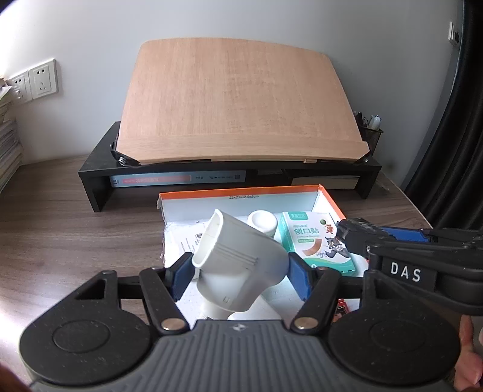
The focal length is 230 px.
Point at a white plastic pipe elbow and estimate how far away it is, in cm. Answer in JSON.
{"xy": [238, 265], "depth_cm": 12.0}
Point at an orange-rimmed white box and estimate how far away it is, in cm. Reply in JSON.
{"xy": [241, 191], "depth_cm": 29.5}
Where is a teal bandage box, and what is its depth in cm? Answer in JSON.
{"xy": [314, 241], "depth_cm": 25.5}
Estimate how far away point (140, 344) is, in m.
0.048
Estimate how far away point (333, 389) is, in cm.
3.4
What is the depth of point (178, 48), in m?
0.324
